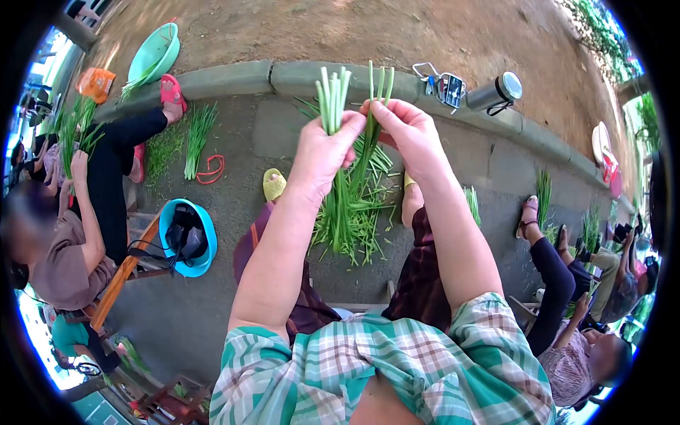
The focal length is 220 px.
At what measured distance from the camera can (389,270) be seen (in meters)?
0.82

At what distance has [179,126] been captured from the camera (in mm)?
804

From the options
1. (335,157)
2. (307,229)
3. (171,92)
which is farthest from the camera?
(171,92)

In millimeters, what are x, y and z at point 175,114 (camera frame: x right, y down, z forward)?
(-697, -378, 696)

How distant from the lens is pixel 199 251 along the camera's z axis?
760 mm

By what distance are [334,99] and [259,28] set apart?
31.51 inches

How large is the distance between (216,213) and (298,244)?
0.71 meters

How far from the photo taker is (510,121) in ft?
2.12

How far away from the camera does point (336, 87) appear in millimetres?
247

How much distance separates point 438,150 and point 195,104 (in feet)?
3.34

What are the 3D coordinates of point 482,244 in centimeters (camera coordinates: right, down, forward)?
(20.1, 5.8, 24.7)

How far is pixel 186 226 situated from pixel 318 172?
2.663 feet

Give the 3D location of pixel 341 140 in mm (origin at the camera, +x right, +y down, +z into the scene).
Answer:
(5, -74, 255)

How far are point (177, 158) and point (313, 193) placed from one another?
929 millimetres

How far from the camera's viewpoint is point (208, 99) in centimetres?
77.0

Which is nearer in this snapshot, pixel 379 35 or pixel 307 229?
pixel 307 229

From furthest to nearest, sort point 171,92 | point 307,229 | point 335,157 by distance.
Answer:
1. point 171,92
2. point 307,229
3. point 335,157

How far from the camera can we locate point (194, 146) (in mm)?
767

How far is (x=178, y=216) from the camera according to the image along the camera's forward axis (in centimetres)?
73.7

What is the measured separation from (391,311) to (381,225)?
0.41m

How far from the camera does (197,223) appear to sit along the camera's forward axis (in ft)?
2.50
